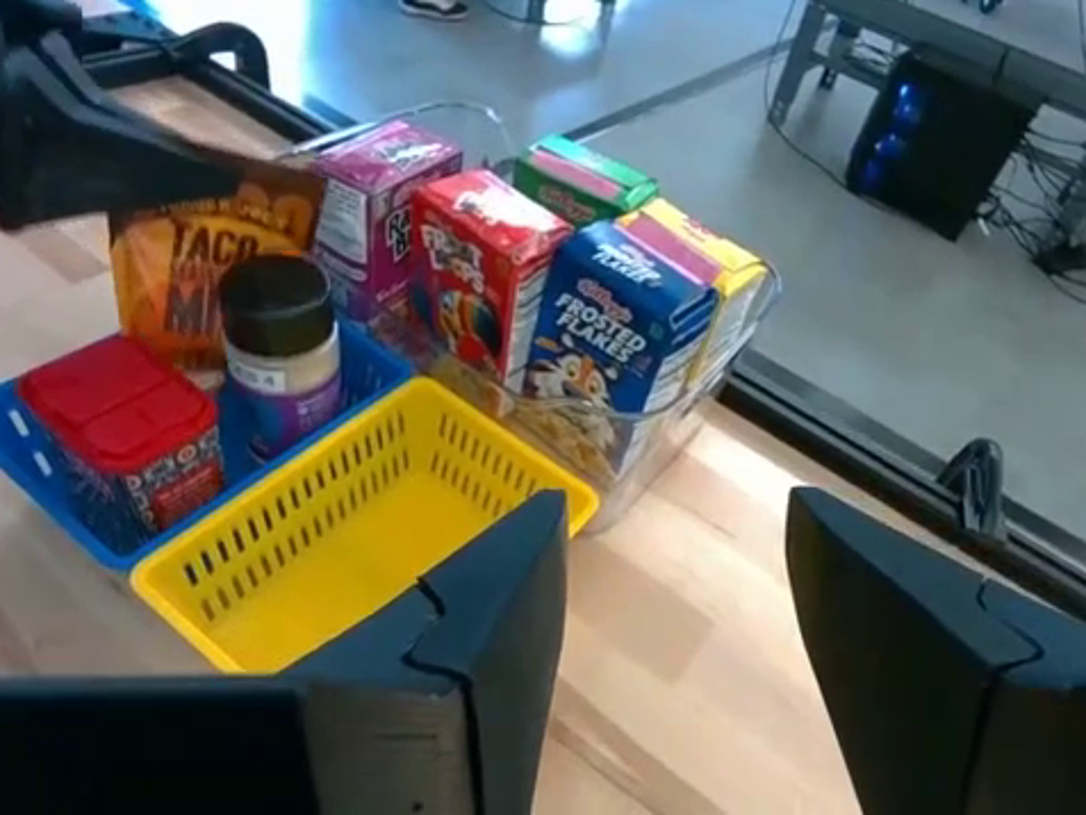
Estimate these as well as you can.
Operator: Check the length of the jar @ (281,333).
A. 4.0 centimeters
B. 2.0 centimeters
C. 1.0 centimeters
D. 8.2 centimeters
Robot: D. 8.2 centimeters
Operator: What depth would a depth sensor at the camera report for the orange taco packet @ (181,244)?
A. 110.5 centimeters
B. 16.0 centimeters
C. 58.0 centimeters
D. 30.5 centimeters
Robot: D. 30.5 centimeters
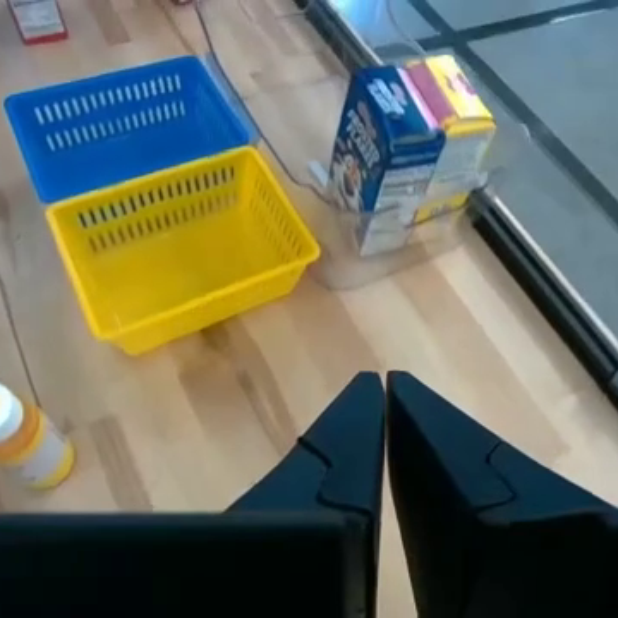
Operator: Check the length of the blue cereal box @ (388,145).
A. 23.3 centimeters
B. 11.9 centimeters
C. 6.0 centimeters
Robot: B. 11.9 centimeters
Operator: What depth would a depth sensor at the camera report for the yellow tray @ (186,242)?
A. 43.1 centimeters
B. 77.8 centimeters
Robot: A. 43.1 centimeters
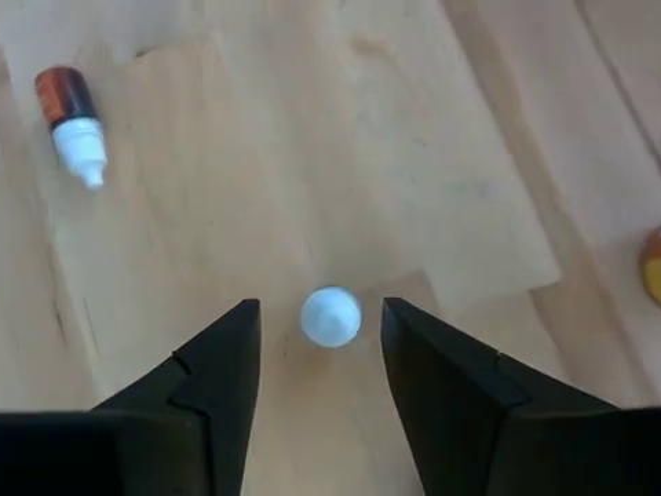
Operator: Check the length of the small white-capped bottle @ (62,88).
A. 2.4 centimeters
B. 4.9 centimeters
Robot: B. 4.9 centimeters
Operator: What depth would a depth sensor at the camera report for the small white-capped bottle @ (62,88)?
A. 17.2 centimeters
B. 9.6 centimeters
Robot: A. 17.2 centimeters
